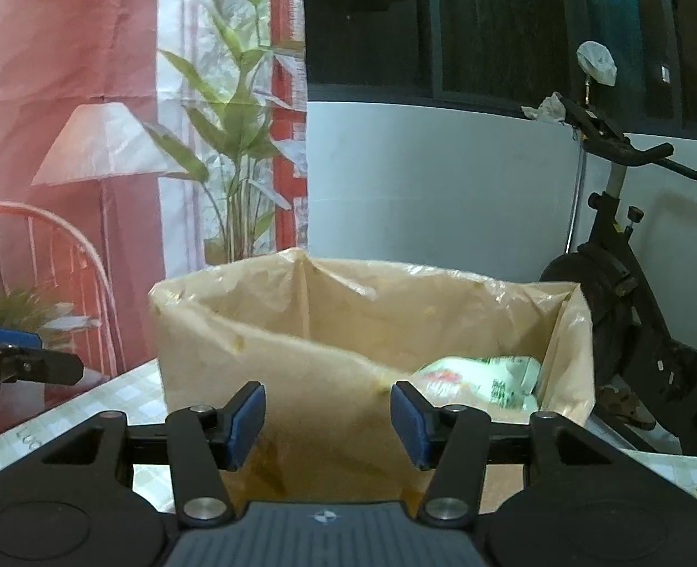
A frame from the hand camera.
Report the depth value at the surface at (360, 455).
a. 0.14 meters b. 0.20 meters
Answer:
b
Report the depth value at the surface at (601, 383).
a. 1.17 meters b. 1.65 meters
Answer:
a
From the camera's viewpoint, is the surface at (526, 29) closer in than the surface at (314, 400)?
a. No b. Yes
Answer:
a
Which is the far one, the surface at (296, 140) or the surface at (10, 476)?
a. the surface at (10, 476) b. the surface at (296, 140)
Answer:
b
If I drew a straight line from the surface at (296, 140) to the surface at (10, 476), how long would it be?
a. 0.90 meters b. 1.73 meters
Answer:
a
